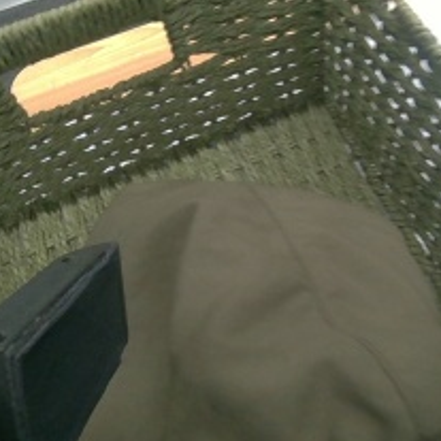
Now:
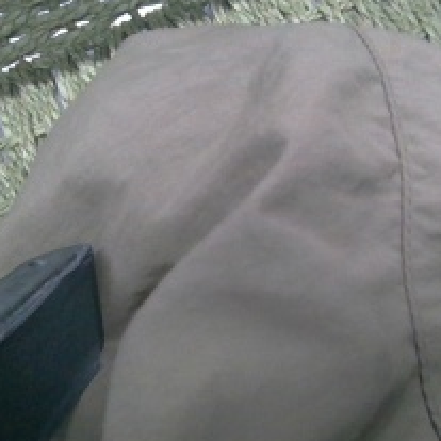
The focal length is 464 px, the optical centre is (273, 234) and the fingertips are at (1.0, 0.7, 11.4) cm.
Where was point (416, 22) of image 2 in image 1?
[300, 171]
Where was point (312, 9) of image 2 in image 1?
[234, 162]
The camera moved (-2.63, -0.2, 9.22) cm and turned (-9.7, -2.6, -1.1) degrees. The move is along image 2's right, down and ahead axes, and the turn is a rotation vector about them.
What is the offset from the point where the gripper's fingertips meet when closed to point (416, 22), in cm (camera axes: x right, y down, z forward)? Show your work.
In image 1: (300, 171)
Lens distortion: small
Corrected for the turn = (300, 171) rotated by (9.7, 2.6, 1.1) degrees = (325, 89)
Parallax in x = 325 − 416 = -91 px
Pixels from centre = 325 − 273 = 52 px
Depth = (focal length × move right − pixels from centre × move ahead) ÷ parallax = (464 × (-2.63) − 52 × 9.22) ÷ (-91) = (-1220.32 − 479.44) ÷ (-91) = -1699.76 ÷ (-91) = 18.7 cm
Right of the camera = (x − centre x) × depth ÷ focal length = (416 − 273) × 18.7 ÷ 464 = 5.8 cm
Down from the camera = (y − centre y) × depth ÷ focal length = (22 − 234) × 18.7 ÷ 464 = -8.5 cm
From the fingertips = (right, down, depth) − fingertips = (5.8, -8.5, 18.7) − (1.0, 0.7, 11.4) = (4.8, -9.2, 7.3) cm
Between the fingers? no
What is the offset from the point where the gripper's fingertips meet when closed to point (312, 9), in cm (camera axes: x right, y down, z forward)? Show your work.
In image 1: (234, 162)
Lens distortion: small
Corrected for the turn = (234, 162) rotated by (9.7, 2.6, 1.1) degrees = (256, 78)
Parallax in y = 78 − 9 = 69 px
Pixels from centre = 78 − 234 = -156 px
Depth = (focal length × move down − pixels from centre × move ahead) ÷ parallax = (464 × (-0.2) − (-156) × 9.22) ÷ 69 = (-92.8 − (-1438.32)) ÷ 69 = 1345.52 ÷ 69 = 19.5 cm
Right of the camera = (x − centre x) × depth ÷ focal length = (312 − 273) × 19.5 ÷ 464 = 1.6 cm
Down from the camera = (y − centre y) × depth ÷ focal length = (9 − 234) × 19.5 ÷ 464 = -9.5 cm
From the fingertips = (right, down, depth) − fingertips = (1.6, -9.5, 19.5) − (1.0, 0.7, 11.4) = (0.6, -10.2, 8.1) cm
Between the fingers? no
